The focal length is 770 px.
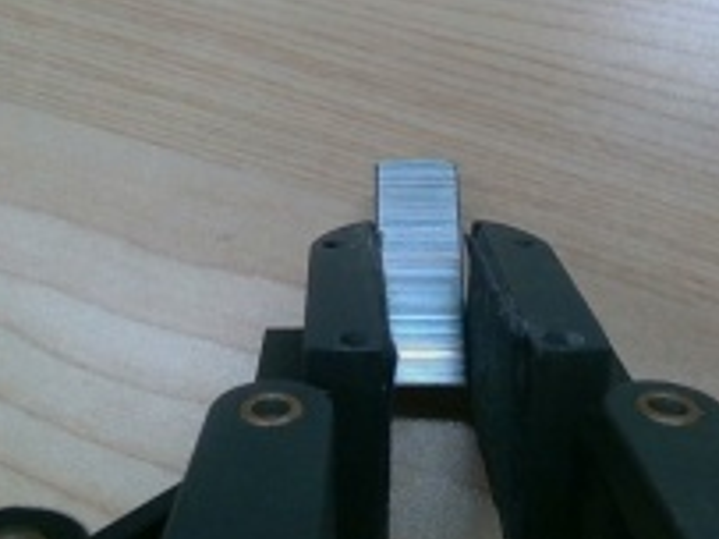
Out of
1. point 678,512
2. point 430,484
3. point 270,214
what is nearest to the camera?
point 678,512

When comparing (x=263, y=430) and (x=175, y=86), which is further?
(x=175, y=86)

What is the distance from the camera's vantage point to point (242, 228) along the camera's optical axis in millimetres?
126

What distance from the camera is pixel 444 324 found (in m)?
0.093

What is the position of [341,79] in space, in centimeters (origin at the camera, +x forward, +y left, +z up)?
(14.0, 0.3, 3.5)

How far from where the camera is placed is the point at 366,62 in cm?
14.2

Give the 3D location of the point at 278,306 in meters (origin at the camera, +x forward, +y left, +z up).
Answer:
(0.119, 0.013, -0.006)

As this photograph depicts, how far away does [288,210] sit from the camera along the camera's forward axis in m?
0.128

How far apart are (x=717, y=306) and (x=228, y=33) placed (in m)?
0.099

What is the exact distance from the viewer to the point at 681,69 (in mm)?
137

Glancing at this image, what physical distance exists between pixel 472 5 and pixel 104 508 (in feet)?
0.358

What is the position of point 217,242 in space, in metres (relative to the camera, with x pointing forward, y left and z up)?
(0.125, 0.023, 0.004)

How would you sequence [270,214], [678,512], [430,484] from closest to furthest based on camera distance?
[678,512] < [430,484] < [270,214]

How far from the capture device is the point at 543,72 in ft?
0.454

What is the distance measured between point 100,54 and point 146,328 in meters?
0.059

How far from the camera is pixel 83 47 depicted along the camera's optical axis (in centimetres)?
14.8

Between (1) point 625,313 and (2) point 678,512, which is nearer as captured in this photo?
(2) point 678,512

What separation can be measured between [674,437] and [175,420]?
0.234 ft

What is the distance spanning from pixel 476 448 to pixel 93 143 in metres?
0.085

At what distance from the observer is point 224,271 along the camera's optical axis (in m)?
0.123

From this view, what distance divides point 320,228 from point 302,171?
0.012 metres

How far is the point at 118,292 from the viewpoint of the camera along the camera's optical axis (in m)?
0.122
